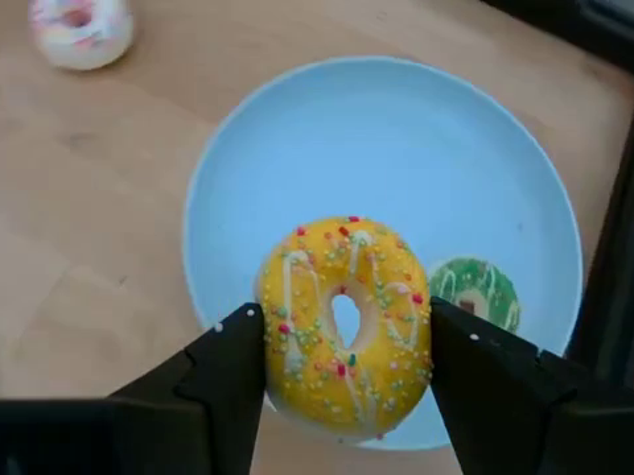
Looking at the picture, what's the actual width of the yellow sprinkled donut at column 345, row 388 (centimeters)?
3.5cm.

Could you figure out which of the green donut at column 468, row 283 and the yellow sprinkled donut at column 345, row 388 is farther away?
The green donut.

